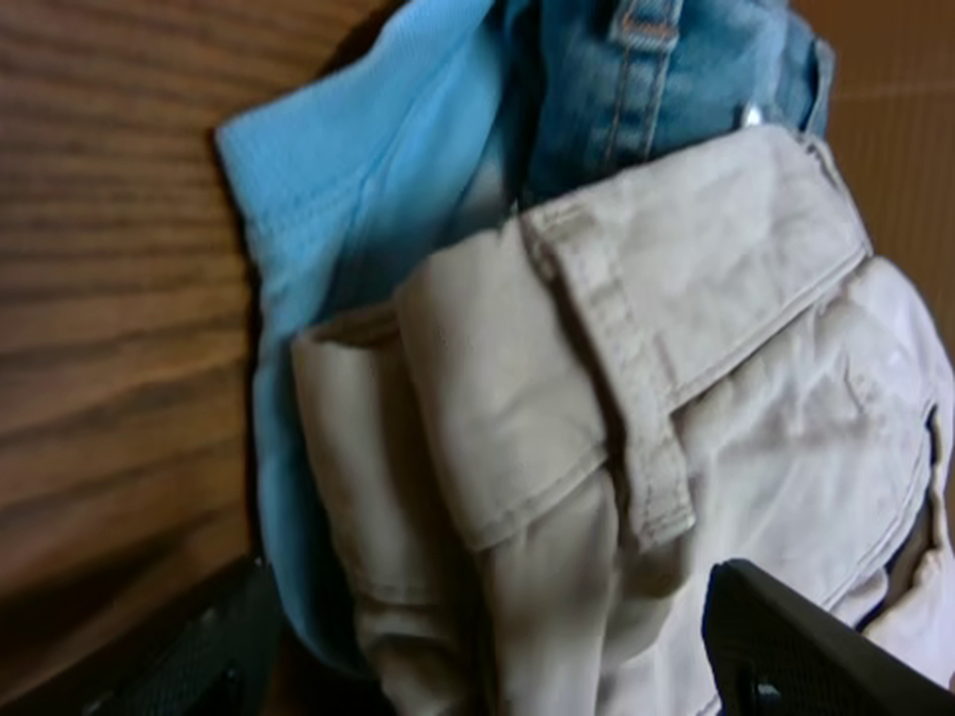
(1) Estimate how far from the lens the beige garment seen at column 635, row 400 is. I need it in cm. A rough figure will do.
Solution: Around 9 cm.
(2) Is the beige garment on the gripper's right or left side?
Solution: Right.
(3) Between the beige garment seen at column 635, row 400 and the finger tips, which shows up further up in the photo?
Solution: The beige garment seen at column 635, row 400.
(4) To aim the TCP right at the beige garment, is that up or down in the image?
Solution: Up.
